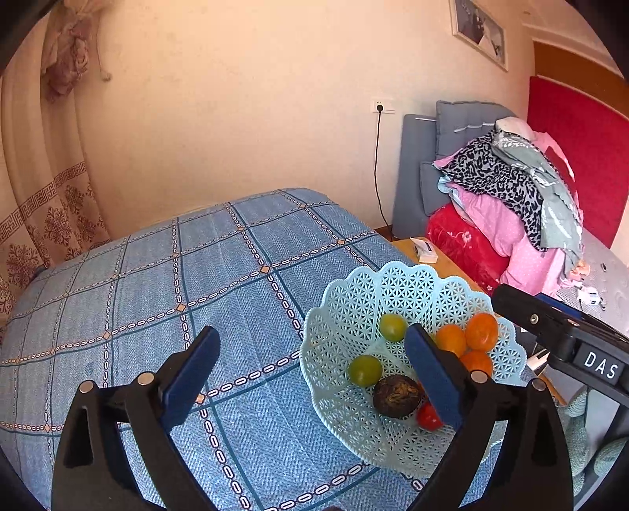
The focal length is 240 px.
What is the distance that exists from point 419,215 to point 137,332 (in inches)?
59.69

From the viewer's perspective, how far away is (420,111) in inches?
48.57

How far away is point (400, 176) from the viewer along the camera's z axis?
1.427m

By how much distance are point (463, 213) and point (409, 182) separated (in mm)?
411

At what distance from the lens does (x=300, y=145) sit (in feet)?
3.610

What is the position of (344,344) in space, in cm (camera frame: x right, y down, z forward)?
(3.0, 8.1, 21.7)

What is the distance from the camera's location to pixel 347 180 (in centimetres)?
132.7

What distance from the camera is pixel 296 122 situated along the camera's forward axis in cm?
102.5

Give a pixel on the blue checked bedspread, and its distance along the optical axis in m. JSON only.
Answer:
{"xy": [197, 283], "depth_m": 0.312}

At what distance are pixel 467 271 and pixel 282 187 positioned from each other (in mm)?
1071

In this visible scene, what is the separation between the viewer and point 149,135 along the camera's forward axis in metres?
0.757

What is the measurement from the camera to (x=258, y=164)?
106.7 centimetres

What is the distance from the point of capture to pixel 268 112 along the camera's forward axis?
0.941 meters

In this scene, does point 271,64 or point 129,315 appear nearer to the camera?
point 129,315

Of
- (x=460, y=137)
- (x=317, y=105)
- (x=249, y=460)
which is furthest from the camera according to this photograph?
(x=460, y=137)

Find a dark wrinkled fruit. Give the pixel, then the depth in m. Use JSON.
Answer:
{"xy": [396, 395], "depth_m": 0.162}

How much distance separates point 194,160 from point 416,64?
1.395 m

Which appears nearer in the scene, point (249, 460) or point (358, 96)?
point (249, 460)

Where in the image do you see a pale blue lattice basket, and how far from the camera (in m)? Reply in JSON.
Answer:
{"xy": [397, 287], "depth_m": 0.257}

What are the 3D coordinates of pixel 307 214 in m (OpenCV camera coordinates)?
(-0.008, -0.082, 0.439)

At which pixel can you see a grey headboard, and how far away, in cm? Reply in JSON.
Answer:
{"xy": [417, 185], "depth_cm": 133.9}
